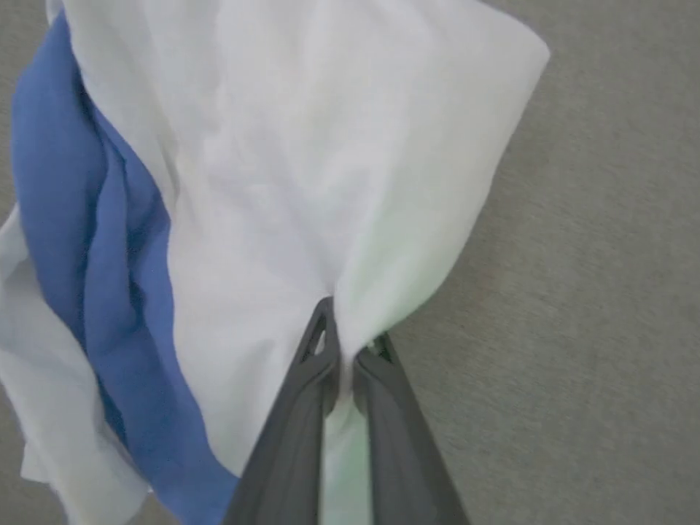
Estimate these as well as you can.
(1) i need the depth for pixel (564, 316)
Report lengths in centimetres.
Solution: Close to 16.1 centimetres.
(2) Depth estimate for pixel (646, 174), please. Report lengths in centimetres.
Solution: Approximately 17.9 centimetres.
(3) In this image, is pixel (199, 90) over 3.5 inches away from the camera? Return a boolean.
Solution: True
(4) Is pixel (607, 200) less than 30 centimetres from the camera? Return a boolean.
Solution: True
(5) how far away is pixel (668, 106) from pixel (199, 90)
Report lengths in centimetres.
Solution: It comes to 23.8 centimetres.
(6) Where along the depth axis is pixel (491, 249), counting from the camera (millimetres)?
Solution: That's 167 millimetres.
